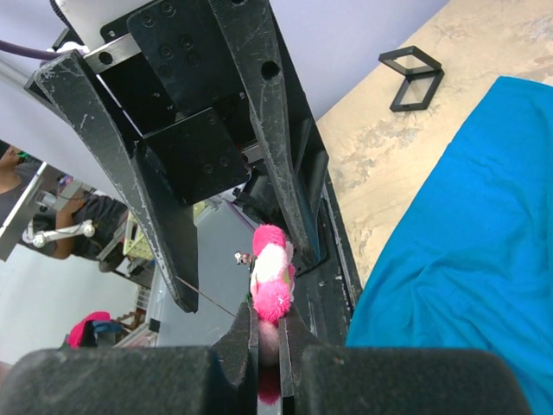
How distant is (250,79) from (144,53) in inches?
2.04

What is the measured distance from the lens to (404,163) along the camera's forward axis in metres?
0.553

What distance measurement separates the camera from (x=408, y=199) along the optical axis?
0.516m

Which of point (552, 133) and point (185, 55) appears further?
point (552, 133)

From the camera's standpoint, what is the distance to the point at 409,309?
430 millimetres

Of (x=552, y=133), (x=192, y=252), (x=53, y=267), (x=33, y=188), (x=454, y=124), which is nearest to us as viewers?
(x=192, y=252)

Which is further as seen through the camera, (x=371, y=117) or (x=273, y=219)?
(x=371, y=117)

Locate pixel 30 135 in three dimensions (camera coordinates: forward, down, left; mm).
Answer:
(1016, -197, 671)

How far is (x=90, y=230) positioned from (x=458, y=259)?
5.400ft

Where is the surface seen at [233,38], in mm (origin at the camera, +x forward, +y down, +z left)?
(149, -67, 17)

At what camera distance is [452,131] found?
20.26 inches

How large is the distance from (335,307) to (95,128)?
0.425 meters

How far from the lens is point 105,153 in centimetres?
16.0

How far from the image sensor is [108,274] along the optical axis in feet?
10.042

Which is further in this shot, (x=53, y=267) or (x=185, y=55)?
(x=53, y=267)

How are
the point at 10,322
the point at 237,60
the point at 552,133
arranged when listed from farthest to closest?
the point at 10,322 → the point at 552,133 → the point at 237,60

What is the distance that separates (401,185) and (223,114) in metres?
0.409

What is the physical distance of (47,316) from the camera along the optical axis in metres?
2.590

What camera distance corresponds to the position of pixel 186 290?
0.515ft

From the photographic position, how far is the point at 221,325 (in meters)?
0.689

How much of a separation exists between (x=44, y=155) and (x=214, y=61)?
111.3 centimetres

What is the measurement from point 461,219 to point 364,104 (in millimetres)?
344

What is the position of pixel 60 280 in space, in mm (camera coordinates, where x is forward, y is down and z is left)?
(2797, 550, 1624)
